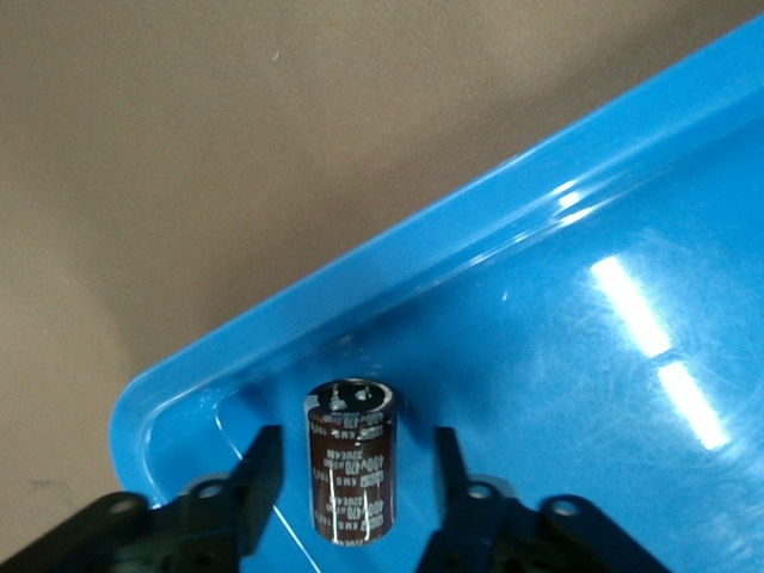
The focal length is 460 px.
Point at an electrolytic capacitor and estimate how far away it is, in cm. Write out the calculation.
Position in the image: (350, 461)
Opposite edges: (348, 379), (358, 545)
Span in the image = sqrt((358 - 348)^2 + (545 - 379)^2) = 166 px
Physical span: about 5.1 cm
Depth = focal length * physical span / span in the image = 460 * 5.1 / 166 = 14.1 cm
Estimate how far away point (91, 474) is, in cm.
20.1
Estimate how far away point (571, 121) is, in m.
0.13
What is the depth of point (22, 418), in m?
0.20
